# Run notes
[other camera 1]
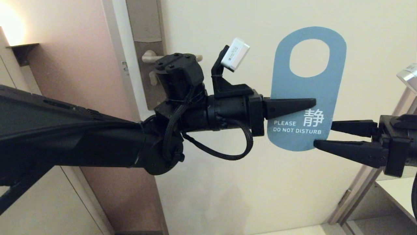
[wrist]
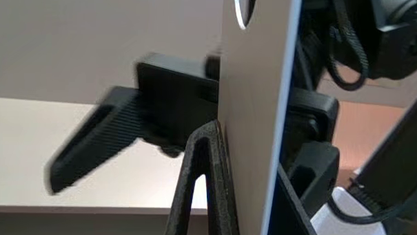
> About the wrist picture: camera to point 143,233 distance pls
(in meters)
1.45 m.
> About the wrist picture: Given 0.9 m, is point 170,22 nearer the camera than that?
No.
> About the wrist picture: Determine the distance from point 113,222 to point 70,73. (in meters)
0.50 m.
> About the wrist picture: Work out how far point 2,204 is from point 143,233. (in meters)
0.66 m.
